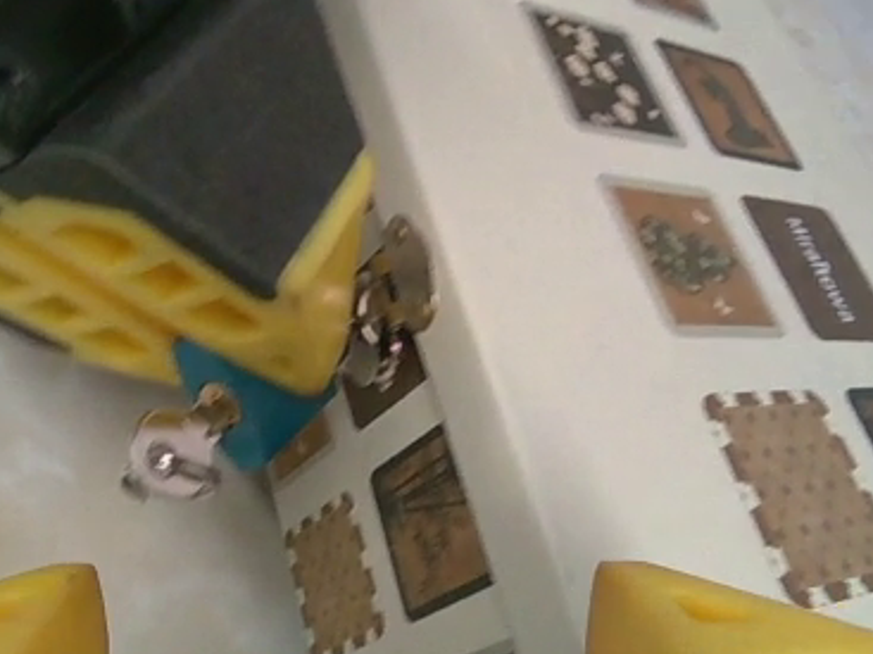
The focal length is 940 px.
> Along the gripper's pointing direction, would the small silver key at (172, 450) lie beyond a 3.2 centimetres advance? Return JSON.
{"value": true}
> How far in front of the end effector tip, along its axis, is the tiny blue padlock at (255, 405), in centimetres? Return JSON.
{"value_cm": 5.7}
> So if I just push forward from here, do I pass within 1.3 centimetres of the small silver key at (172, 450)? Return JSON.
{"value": false}
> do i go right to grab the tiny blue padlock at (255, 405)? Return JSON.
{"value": false}
